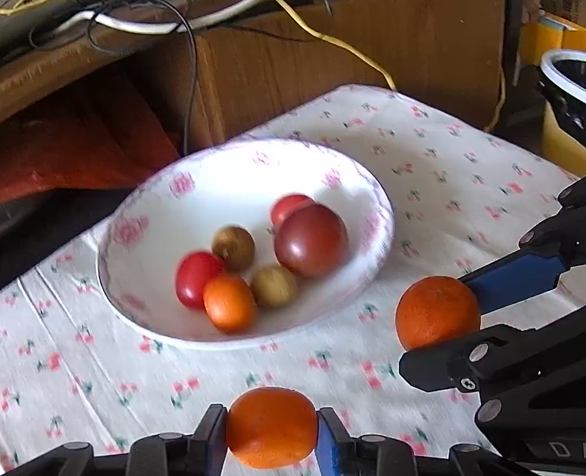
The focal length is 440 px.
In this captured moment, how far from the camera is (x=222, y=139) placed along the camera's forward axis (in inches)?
15.98

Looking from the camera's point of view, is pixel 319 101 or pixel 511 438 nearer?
pixel 511 438

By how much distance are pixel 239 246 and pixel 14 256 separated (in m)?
0.265

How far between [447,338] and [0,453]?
0.242 meters

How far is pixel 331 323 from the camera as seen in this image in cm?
24.1

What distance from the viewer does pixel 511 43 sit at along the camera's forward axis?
568 mm

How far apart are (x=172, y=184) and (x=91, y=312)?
4.41 inches

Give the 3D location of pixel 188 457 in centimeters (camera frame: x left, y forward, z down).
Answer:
(2.7, 10.0, 5.6)

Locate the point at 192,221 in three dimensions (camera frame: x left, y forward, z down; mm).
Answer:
(72, 307, -13)

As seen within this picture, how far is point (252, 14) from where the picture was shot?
0.352 m

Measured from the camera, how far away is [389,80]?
0.445m

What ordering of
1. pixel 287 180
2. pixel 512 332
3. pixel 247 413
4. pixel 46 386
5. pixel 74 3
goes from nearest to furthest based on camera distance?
pixel 512 332 → pixel 247 413 → pixel 46 386 → pixel 287 180 → pixel 74 3

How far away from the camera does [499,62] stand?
1.804 feet

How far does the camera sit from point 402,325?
16.0 cm

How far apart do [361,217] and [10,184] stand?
0.294m

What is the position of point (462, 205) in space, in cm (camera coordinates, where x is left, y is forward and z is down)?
(-12.3, 30.2, -2.7)

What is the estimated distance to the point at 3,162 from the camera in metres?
0.341

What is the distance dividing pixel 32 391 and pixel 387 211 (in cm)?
24.0

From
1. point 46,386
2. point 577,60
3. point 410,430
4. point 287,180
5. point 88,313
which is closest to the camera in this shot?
point 410,430

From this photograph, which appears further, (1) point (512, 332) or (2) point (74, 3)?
(2) point (74, 3)

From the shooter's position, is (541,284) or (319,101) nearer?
(541,284)

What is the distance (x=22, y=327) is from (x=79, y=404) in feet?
0.276

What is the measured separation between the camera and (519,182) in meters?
0.314
